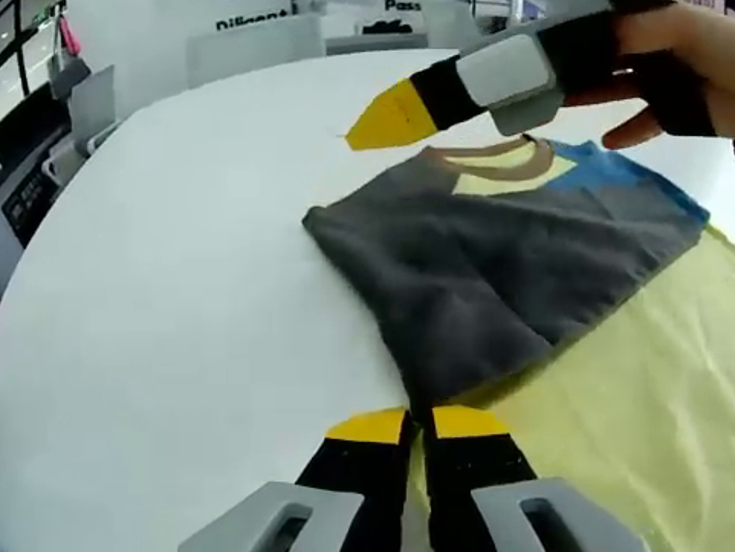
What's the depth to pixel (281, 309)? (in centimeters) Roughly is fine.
~16 centimeters
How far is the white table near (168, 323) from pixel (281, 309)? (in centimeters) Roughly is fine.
~7 centimeters
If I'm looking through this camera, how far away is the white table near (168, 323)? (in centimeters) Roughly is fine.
~16 centimeters
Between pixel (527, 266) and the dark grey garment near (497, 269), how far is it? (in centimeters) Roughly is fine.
~2 centimeters
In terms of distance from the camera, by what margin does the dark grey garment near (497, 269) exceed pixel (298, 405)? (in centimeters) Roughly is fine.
~4 centimeters
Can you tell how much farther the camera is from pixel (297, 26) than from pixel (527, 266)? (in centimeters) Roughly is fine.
~61 centimeters
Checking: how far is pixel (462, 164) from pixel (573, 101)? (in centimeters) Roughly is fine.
~13 centimeters
